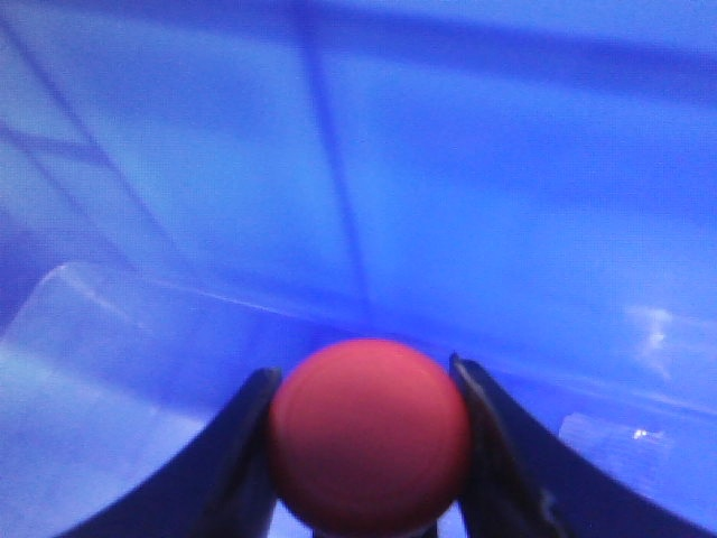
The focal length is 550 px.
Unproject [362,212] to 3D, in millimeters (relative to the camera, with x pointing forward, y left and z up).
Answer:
(127, -2, 10)

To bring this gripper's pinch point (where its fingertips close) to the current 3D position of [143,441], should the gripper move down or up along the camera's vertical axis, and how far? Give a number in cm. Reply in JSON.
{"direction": "down", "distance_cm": 2.7}

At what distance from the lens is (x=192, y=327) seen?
0.19 m

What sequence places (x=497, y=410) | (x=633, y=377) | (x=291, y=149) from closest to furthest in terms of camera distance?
(x=497, y=410) < (x=291, y=149) < (x=633, y=377)

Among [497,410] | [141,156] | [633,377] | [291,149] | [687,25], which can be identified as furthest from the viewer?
[633,377]

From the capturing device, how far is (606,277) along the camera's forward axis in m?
0.12

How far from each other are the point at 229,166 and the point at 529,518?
93mm

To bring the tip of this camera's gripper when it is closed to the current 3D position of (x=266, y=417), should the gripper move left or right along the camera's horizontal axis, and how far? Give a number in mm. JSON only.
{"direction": "left", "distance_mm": 19}

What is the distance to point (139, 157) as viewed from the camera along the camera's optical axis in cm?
13.6

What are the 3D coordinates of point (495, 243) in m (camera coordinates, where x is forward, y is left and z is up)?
(0.121, -0.031, 0.003)

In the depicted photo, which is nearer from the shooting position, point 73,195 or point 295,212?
point 295,212

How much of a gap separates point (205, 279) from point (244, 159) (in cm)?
8.1

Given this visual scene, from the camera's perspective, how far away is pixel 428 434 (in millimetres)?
97

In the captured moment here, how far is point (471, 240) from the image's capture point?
0.403 ft

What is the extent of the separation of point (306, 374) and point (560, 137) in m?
0.06

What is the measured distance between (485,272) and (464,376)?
36mm

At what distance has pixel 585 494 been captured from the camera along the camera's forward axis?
68 mm

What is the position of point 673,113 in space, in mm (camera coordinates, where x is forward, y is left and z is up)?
(79, -45, 20)

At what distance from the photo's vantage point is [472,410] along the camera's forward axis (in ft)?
0.32

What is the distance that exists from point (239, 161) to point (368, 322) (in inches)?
3.09

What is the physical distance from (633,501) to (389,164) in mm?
69

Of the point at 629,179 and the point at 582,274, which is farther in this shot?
the point at 582,274

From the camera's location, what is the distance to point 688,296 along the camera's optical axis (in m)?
0.12

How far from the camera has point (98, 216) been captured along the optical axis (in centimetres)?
17.5

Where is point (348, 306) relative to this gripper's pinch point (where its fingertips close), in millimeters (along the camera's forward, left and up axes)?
(60, 5, 16)

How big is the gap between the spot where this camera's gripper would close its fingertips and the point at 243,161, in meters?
0.06
